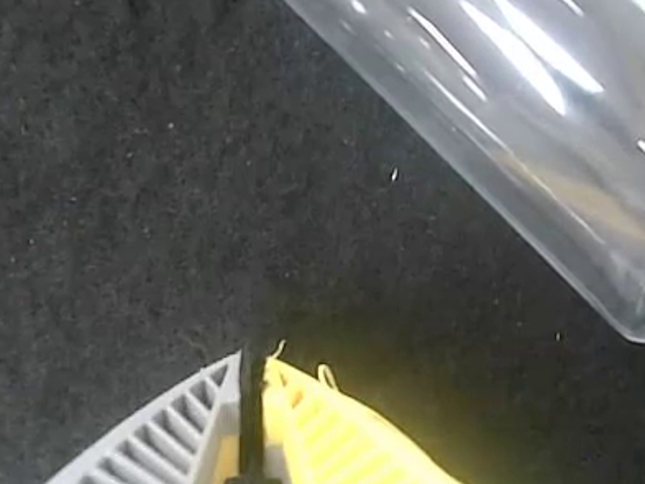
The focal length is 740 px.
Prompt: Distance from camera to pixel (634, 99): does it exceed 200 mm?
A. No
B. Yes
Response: A

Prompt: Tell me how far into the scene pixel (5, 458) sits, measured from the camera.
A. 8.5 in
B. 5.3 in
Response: B

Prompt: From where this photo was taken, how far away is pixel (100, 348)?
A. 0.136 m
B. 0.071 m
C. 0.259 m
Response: A

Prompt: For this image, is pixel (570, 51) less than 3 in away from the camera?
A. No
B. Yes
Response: A

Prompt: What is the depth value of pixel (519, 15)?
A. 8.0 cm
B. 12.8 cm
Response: B

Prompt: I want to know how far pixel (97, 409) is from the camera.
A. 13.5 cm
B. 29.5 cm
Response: A

